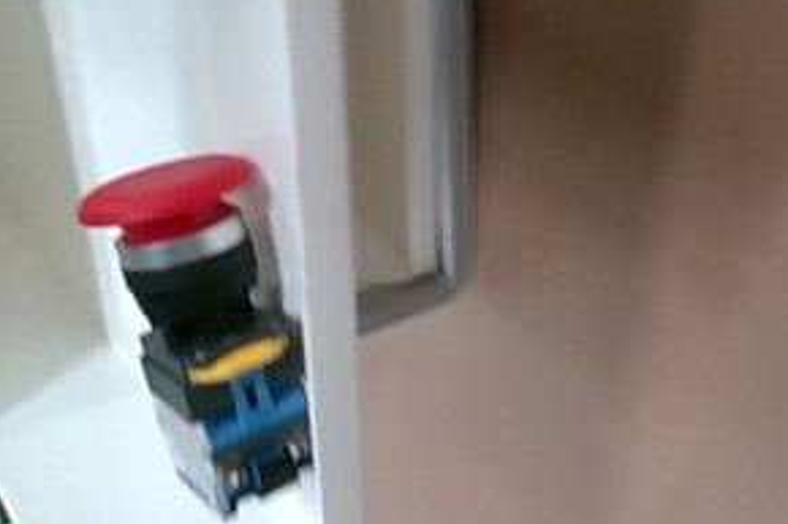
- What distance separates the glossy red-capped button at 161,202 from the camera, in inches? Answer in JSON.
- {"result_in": 11}
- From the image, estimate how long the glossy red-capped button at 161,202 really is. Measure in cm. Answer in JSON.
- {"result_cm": 5}
